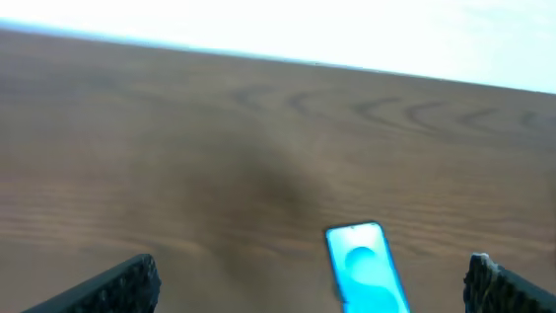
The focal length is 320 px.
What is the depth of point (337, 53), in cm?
57.2
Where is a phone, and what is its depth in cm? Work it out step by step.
Position in the image: (370, 280)
Endpoints: (339, 292), (399, 277)
Size in the image = sqrt((399 - 339)**2 + (292 - 277)**2) = 62 px
Physical size ~ 7.4 cm
Depth = focal length * physical size / size in the image = 320 * 7.4 / 62 = 38.2 cm
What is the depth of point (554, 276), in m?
0.432
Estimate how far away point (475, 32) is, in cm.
54.9
